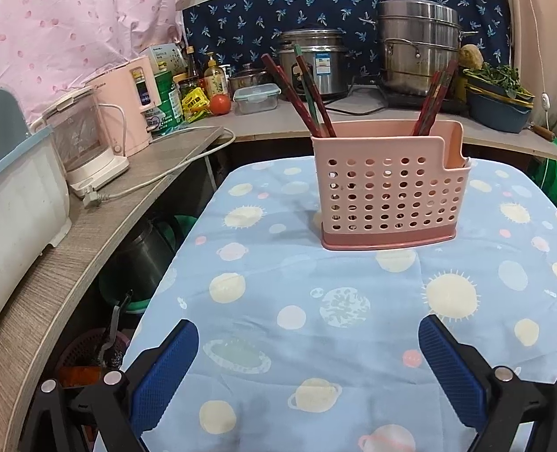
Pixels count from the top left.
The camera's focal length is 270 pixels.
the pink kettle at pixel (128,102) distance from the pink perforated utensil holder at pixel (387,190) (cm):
64.4
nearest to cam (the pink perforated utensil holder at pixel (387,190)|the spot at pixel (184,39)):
pink perforated utensil holder at pixel (387,190)
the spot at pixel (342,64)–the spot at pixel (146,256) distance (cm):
83.7
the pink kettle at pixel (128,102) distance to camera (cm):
56.0
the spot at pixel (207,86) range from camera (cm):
94.3
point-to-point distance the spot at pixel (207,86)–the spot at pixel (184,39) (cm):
38.7
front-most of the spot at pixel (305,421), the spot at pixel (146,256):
spot at pixel (305,421)
